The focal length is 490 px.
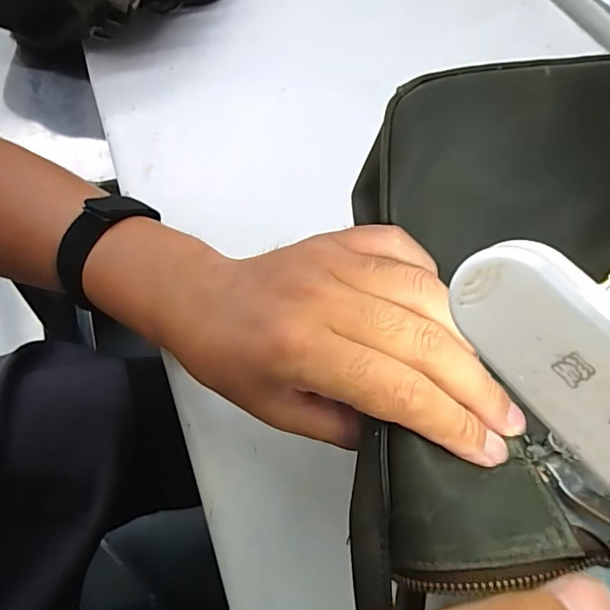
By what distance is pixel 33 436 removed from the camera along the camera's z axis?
1.351 feet

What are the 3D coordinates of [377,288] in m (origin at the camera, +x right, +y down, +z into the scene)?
(0.028, -0.007, 0.198)

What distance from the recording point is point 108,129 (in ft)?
1.508

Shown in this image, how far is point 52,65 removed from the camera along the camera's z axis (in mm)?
528

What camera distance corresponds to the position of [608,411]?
97 mm

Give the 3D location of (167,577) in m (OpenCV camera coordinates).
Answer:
(-0.268, 0.521, 0.949)

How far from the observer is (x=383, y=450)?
0.200 metres

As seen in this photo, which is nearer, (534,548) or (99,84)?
(534,548)

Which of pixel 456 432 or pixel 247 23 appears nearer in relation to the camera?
pixel 456 432

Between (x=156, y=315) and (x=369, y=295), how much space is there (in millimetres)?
104

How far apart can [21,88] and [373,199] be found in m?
0.467

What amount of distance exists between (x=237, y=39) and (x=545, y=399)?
21.87 inches

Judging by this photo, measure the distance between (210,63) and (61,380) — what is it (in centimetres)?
36.4

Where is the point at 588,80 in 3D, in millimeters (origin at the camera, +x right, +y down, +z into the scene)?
(104, -83, 191)

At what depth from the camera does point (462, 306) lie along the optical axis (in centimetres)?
11.1

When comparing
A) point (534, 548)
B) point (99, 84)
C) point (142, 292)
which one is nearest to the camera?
point (534, 548)

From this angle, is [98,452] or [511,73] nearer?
[511,73]

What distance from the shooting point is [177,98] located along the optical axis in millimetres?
486

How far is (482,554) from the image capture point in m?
0.184

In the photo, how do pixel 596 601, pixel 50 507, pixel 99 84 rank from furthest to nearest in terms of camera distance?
1. pixel 99 84
2. pixel 50 507
3. pixel 596 601

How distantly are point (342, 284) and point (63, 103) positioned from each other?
446mm

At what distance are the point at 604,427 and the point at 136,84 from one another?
52.0 centimetres

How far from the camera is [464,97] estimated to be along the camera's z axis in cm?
20.1
